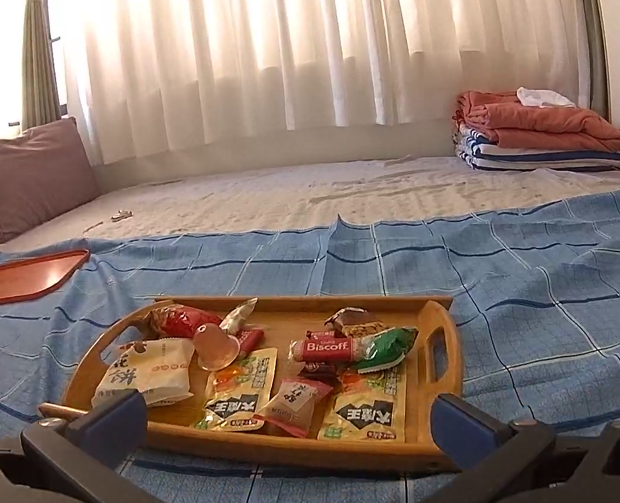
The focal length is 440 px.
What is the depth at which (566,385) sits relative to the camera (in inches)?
12.58

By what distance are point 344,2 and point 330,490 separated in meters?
1.661

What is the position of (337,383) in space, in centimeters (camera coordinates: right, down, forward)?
(2.5, 11.6, 38.1)

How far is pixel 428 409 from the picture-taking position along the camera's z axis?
32.6 cm

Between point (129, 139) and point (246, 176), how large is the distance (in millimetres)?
573

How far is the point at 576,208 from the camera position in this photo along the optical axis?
2.583 feet

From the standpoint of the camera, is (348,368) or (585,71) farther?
(585,71)

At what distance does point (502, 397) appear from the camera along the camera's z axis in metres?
0.342

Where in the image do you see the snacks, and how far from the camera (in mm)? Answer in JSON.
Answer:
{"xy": [318, 351], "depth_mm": 402}

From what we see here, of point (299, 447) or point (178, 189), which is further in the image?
point (178, 189)

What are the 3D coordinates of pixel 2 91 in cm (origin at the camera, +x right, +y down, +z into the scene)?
(-124.0, -68.6, 142.0)

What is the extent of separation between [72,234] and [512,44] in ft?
5.629

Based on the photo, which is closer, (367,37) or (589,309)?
(589,309)

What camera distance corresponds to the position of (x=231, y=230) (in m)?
0.955

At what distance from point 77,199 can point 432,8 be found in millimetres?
1606

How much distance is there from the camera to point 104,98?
1712mm

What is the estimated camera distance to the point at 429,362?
0.388 metres

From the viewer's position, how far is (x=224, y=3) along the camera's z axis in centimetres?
154.4

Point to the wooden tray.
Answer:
(443, 384)
